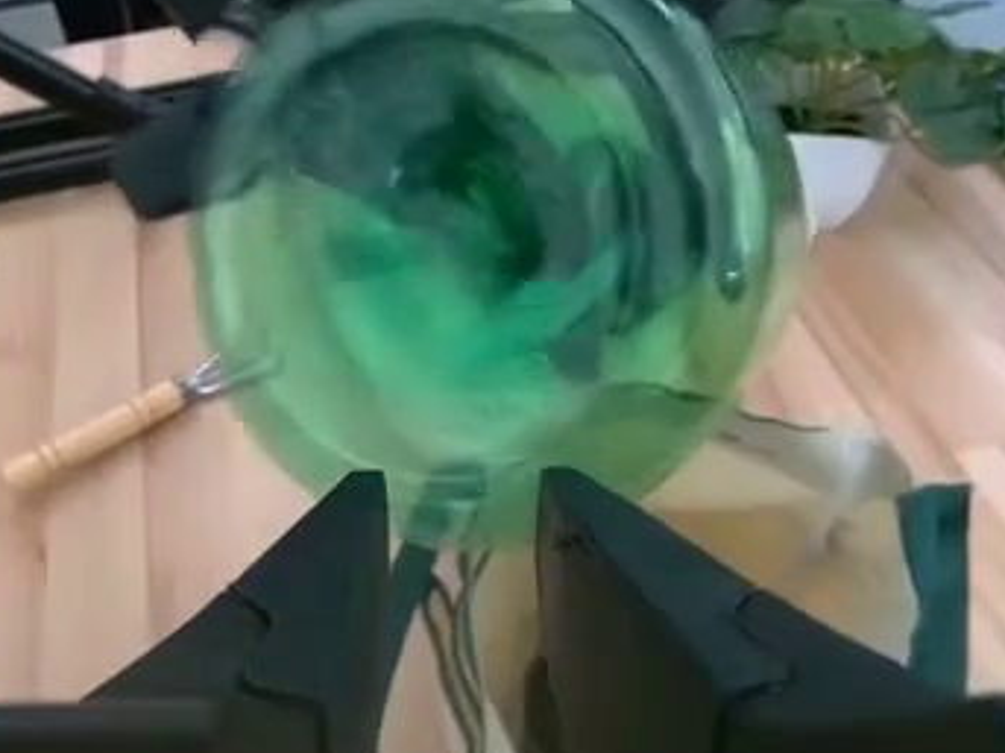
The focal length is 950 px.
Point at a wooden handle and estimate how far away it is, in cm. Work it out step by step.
Pixel: (153, 408)
Opposite edges: (7, 481), (180, 395)
Size in the image = sqrt((180 - 7)^2 + (481 - 395)^2) = 193 px
True size: about 9.1 cm
Depth = focal length * true size / size in the image = 950 * 9.1 / 193 = 44.8 cm
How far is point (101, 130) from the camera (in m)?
0.64
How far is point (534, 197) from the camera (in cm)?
13.7
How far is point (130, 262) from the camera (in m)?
0.57
